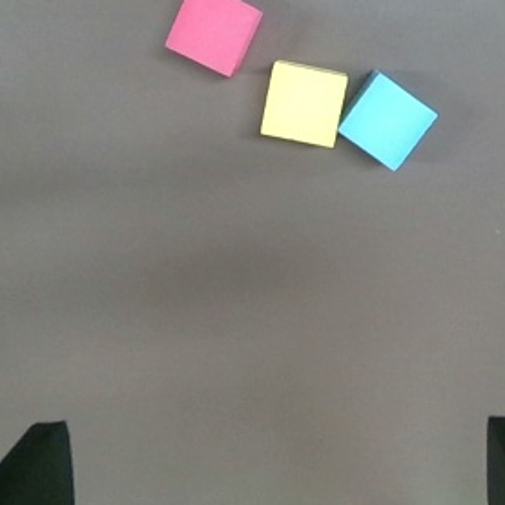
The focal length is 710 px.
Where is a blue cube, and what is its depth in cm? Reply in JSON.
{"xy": [385, 124], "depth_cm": 58.6}
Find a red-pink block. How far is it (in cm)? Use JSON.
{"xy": [216, 24], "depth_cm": 56.9}
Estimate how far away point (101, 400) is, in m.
0.70
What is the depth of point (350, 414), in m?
0.70
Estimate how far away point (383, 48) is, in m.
0.63
